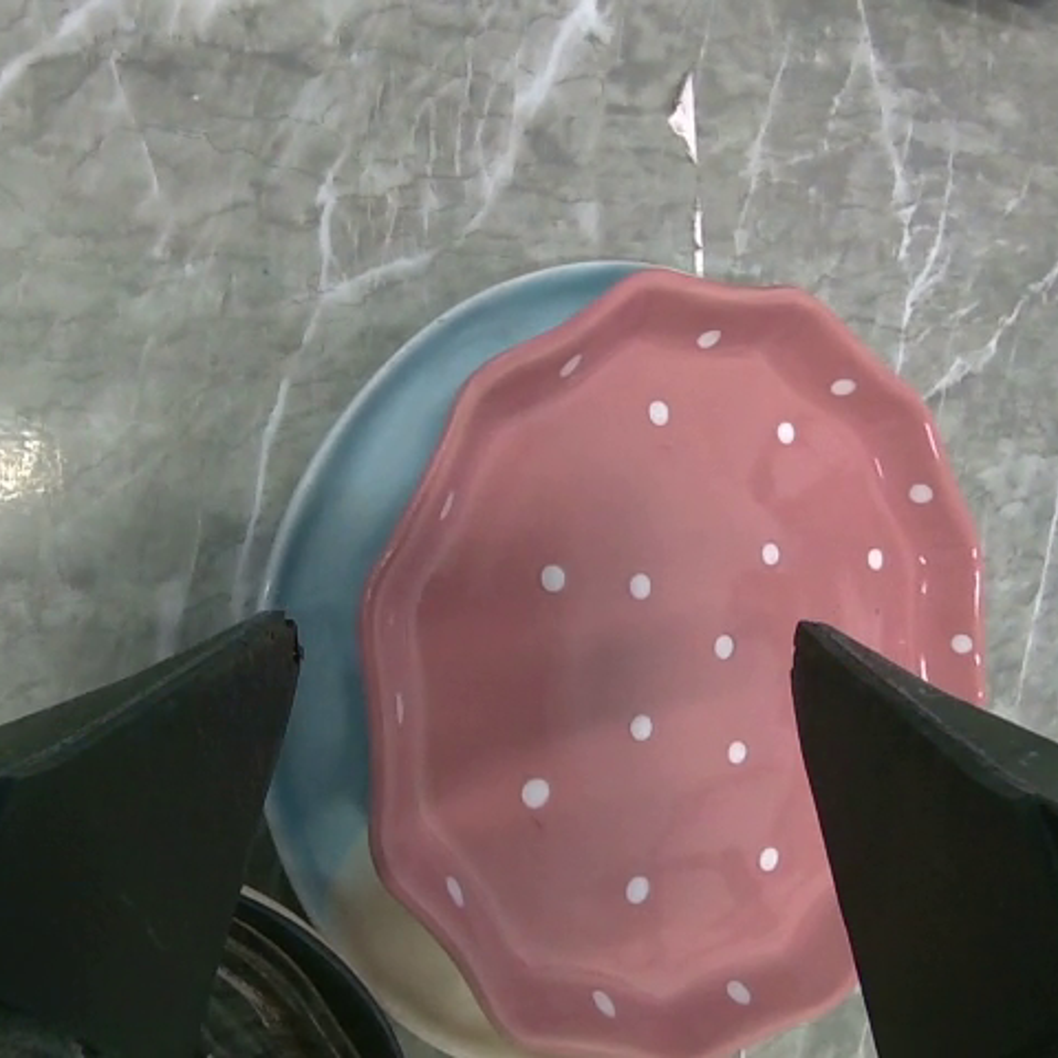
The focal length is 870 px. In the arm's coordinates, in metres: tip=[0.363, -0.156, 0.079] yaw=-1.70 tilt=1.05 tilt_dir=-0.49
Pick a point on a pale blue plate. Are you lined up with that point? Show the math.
Pale blue plate: pixel (333, 576)
Spot straight below the gripper: (439, 627)
Gap right in the image ≈ -0.019 m
Gap up in the image ≈ 0.012 m
Image right, in the arm's axes = (cos(yaw), sin(yaw)) = (cos(-1.70), sin(-1.70)) = (-0.129, -0.992)
Image up, in the arm's axes = (-sin(yaw), cos(yaw)) = (0.992, -0.129)
Move = gap right × image right + gap up × image up = -0.019 × (-0.129, -0.992) + 0.012 × (0.992, -0.129) = (0.014, 0.017) m
New position = tip + move = (0.363, -0.156) + (0.014, 0.017) = (0.377, -0.139) m
Length of the move = √(0.014² + 0.017²) = 0.022 m
Lined up (within 0.02 m)? 0.022 ≥ 0.02, so no
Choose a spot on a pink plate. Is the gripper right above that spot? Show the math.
Pink plate: pixel (691, 684)
Spot straight below the gripper: (439, 627)
Gap right in the image ≈ 0.071 m
Gap up in the image ≈ -0.015 m
Image right, in the arm's axes = (cos(yaw), sin(yaw)) = (cos(-1.70), sin(-1.70)) = (-0.129, -0.992)
Image up, in the arm's axes = (-sin(yaw), cos(yaw)) = (0.992, -0.129)
Move = gap right × image right + gap up × image up = 0.071 × (-0.129, -0.992) + (-0.015) × (0.992, -0.129) = (-0.024, -0.068) m
New position = tip + move = (0.363, -0.156) + (-0.024, -0.068) = (0.339, -0.224) m
Length of the move = √((-0.024)² + (-0.068)²) = 0.072 m
Lined up (within 0.02 m)? 0.072 ≥ 0.02, so no
